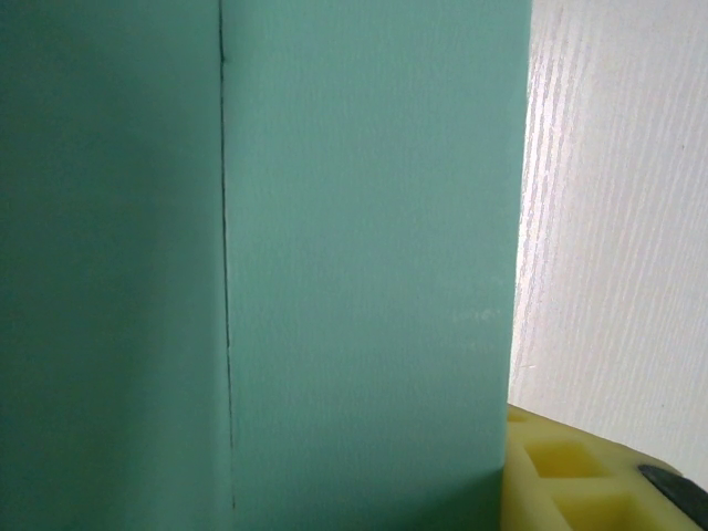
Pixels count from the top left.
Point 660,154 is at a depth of 0.177 meters.
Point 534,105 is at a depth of 0.166 meters.
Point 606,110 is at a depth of 0.171 meters.
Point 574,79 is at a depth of 0.167 meters.
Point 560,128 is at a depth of 0.168 meters.
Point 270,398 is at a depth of 0.061 meters.
